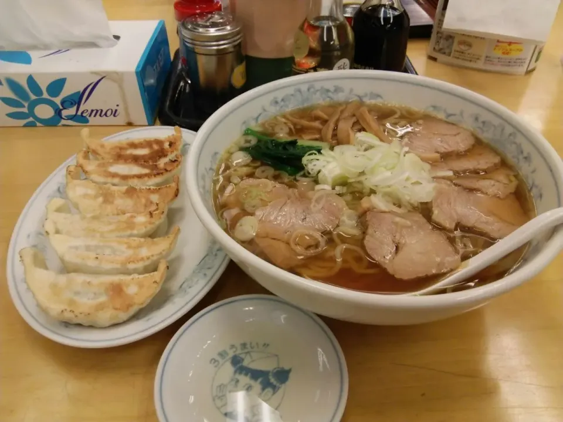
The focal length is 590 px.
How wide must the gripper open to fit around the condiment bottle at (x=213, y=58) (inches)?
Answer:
2.0 inches.
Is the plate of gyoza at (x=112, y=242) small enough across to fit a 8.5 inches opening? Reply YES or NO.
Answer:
YES.
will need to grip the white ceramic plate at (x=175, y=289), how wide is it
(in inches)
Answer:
5.6 inches.
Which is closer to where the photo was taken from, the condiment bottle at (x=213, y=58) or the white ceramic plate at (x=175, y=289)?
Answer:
The white ceramic plate.
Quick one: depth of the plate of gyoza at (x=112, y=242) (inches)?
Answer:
15.5 inches.
